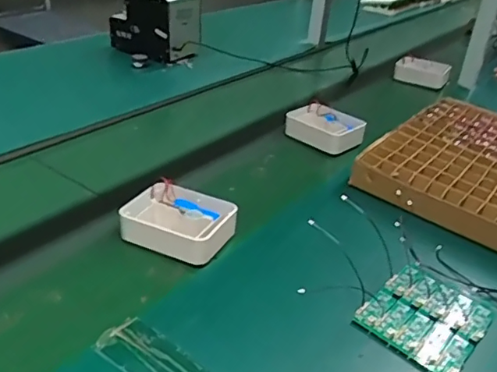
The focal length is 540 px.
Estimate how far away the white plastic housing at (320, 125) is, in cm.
102.3
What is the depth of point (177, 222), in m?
0.690
